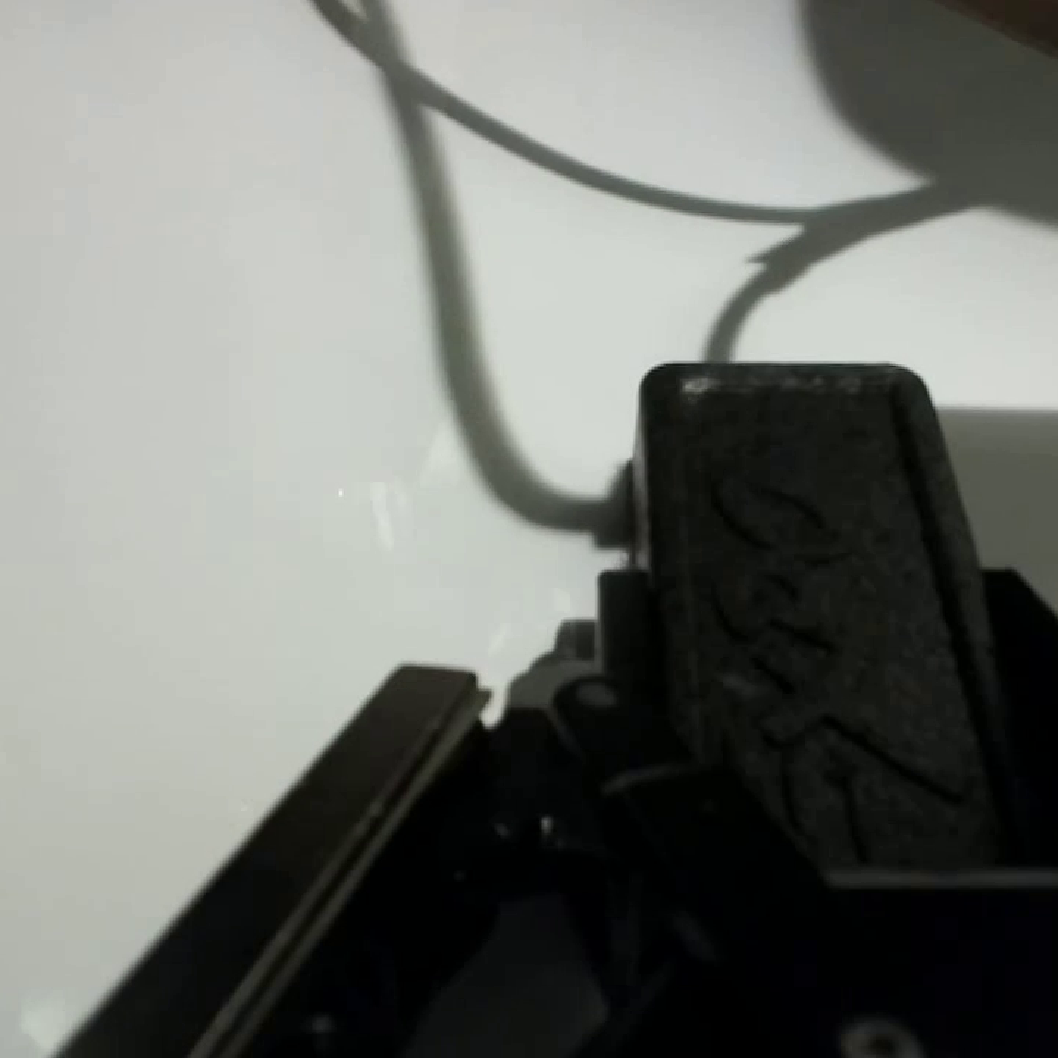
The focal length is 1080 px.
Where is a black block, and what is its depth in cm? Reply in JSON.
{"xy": [805, 531], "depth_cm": 15.6}
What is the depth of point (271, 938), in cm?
8.6
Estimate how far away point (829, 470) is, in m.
0.163
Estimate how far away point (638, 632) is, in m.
0.142
